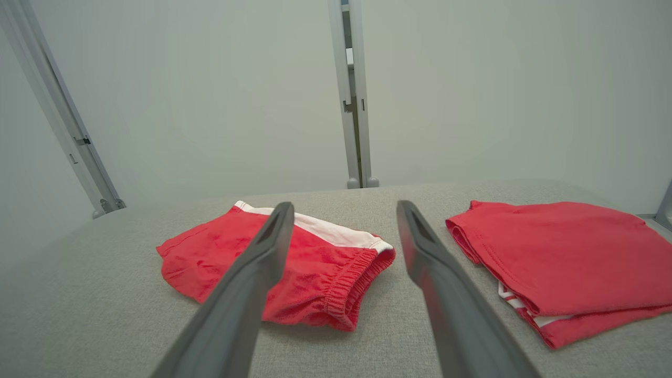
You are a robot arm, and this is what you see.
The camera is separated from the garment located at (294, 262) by 251 millimeters.
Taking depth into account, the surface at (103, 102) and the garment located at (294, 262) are 1077 millimeters apart.
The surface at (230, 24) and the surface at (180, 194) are 650 millimeters apart.
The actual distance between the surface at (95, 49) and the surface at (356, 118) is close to 888 millimeters.
